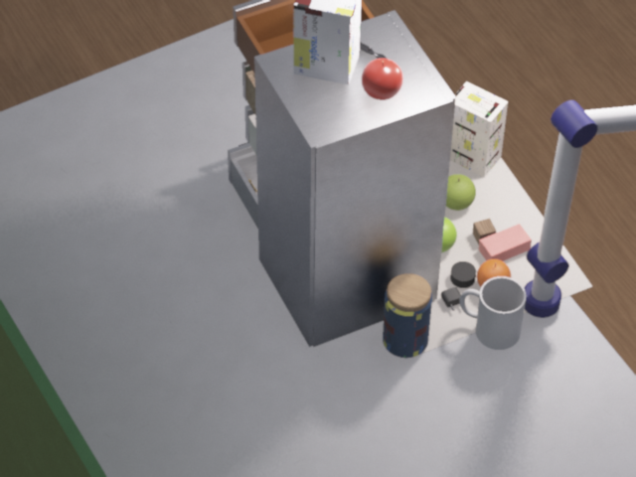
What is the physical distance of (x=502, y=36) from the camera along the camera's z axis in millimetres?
5222

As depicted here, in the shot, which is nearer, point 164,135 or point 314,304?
point 314,304

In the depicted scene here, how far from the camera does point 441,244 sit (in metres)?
3.54

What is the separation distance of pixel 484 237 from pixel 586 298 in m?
1.02

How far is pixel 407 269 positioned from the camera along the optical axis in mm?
3547

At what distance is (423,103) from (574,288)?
62.7 cm

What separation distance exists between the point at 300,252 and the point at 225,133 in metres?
0.56

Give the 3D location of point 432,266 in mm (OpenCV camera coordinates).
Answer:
(207, 51, 3576)

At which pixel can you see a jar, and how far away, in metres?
(406, 315), 3.477 metres

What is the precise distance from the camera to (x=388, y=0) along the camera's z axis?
530.1 cm

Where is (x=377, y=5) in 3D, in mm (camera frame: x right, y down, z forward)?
(157, -620, 5289)

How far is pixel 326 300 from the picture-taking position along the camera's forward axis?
137.96 inches

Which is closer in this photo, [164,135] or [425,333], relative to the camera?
[425,333]

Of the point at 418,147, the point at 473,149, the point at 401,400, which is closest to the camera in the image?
the point at 418,147

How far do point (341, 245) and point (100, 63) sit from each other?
6.250 feet

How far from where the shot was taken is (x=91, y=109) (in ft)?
12.98

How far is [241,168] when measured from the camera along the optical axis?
3.78 metres

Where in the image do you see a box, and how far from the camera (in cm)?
[326,39], 318.9 cm

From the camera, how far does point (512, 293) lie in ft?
11.76
